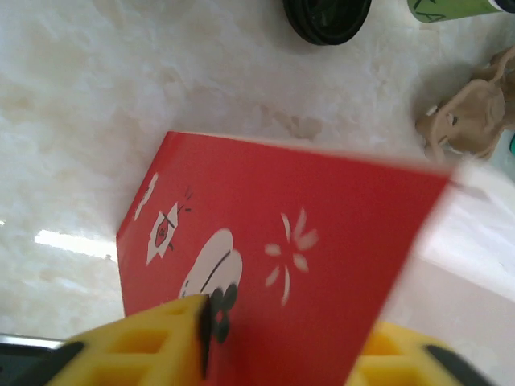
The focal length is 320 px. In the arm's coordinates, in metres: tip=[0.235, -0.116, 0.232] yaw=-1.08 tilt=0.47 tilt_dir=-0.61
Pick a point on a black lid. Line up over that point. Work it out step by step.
Black lid: at (323, 22)
Spot straight below the gripper: (154, 178)
Gap right in the image ≈ 0.155 m
Gap up in the image ≈ 0.140 m
Image right, in the arm's axes = (cos(yaw), sin(yaw)) = (cos(-1.08), sin(-1.08)) = (0.471, -0.882)
Image up, in the arm's axes = (-sin(yaw), cos(yaw)) = (0.882, 0.471)
Move = gap right * image right + gap up * image up = 0.155 * (0.471, -0.882) + 0.140 * (0.882, 0.471) = (0.196, -0.071) m
Goal = tip + move = (0.235, -0.116) + (0.196, -0.071) = (0.431, -0.187) m
Distance to move = sqrt(0.196^2 + (-0.071)^2) = 0.208 m
Lined up to begin with (within 0.02 m)? 0.208 >= 0.02, so no
